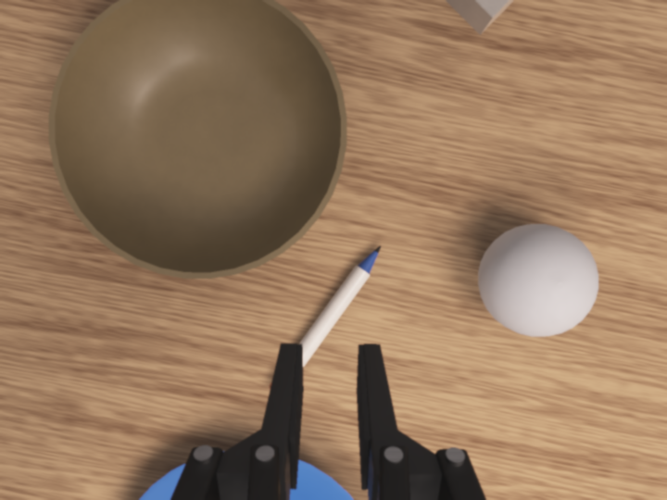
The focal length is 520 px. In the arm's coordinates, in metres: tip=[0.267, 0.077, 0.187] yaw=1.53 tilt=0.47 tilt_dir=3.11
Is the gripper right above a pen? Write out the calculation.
Pen: pixel (337, 306)
Spot straight below the gripper: (331, 316)
Error right in the image ≈ 0.003 m
Error up in the image ≈ 0.006 m
Image right, in the arm's axes = (cos(yaw), sin(yaw)) = (cos(1.53), sin(1.53)) = (0.041, 0.999)
Image up, in the arm's axes = (-sin(yaw), cos(yaw)) = (-0.999, 0.041)
Move = error right × image right + error up × image up = 0.003 × (0.041, 0.999) + 0.006 × (-0.999, 0.041) = (-0.006, 0.003) m
New position = tip + move = (0.267, 0.077) + (-0.006, 0.003) = (0.261, 0.080) m
Distance to move = √((-0.006)² + 0.003²) = 0.007 m
Lined up (within 0.02 m)? 0.007 < 0.02, so yes
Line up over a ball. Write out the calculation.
Ball: pixel (538, 280)
Spot straight below the gripper: (331, 316)
Error right in the image ≈ 0.094 m
Error up in the image ≈ 0.025 m
Image right, in the arm's axes = (cos(yaw), sin(yaw)) = (cos(1.53), sin(1.53)) = (0.041, 0.999)
Image up, in the arm's axes = (-sin(yaw), cos(yaw)) = (-0.999, 0.041)
Move = error right × image right + error up × image up = 0.094 × (0.041, 0.999) + 0.025 × (-0.999, 0.041) = (-0.021, 0.095) m
New position = tip + move = (0.267, 0.077) + (-0.021, 0.095) = (0.246, 0.172) m
Distance to move = √((-0.021)² + 0.095²) = 0.097 m
Lined up to begin with (within 0.02 m)? 0.097 ≥ 0.02, so no
